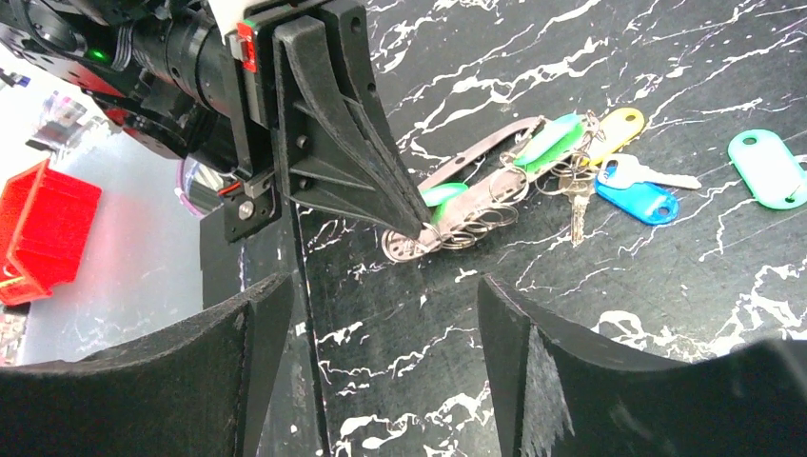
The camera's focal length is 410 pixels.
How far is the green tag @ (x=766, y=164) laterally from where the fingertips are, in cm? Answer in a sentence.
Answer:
In the left-right direction, the green tag @ (x=766, y=164) is displaced from the claw by 19.9cm right.
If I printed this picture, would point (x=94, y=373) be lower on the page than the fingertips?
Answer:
Yes.
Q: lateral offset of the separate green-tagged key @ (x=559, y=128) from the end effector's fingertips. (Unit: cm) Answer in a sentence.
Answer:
The left-right offset of the separate green-tagged key @ (x=559, y=128) with respect to the end effector is 10.4cm right.
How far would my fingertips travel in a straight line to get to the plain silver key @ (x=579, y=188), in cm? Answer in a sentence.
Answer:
The straight-line distance between the gripper tips and the plain silver key @ (x=579, y=188) is 17.0cm.
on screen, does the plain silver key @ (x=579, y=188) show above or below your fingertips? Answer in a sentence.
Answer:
The plain silver key @ (x=579, y=188) appears above the fingertips in the photo.
